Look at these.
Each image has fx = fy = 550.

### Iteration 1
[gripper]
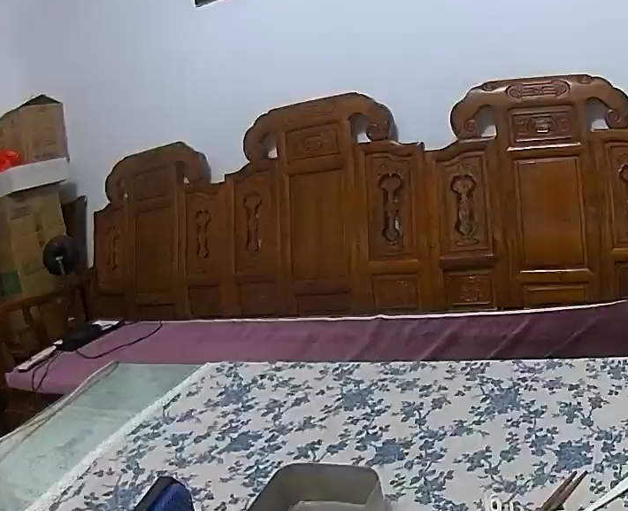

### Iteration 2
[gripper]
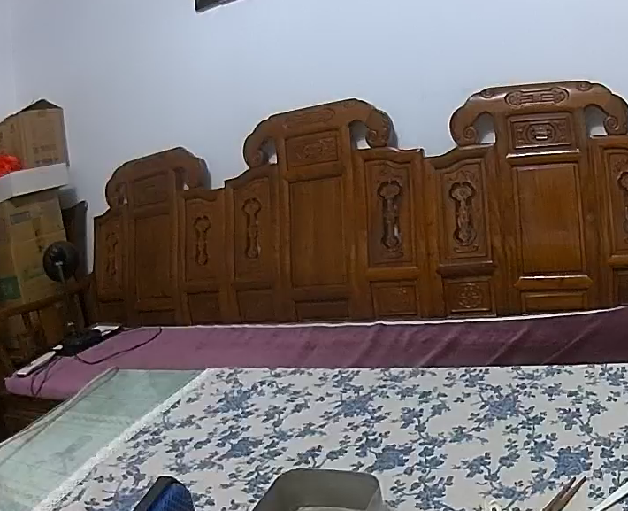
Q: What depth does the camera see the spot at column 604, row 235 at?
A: Approximately 4.4 feet
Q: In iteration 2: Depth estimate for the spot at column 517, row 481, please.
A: Approximately 1.8 feet
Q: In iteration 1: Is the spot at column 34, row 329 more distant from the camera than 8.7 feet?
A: No
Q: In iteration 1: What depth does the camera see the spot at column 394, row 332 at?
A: Approximately 4.6 feet
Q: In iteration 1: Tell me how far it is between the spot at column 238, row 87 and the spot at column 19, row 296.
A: Approximately 3.8 feet
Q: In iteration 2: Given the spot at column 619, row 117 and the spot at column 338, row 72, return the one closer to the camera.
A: The spot at column 619, row 117
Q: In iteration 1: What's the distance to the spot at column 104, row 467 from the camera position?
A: Approximately 2.4 feet
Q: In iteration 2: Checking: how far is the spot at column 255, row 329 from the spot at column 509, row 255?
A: Approximately 2.7 feet
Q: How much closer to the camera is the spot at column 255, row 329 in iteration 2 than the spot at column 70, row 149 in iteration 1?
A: 1.9 feet
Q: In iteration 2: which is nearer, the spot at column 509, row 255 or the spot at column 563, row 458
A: The spot at column 563, row 458
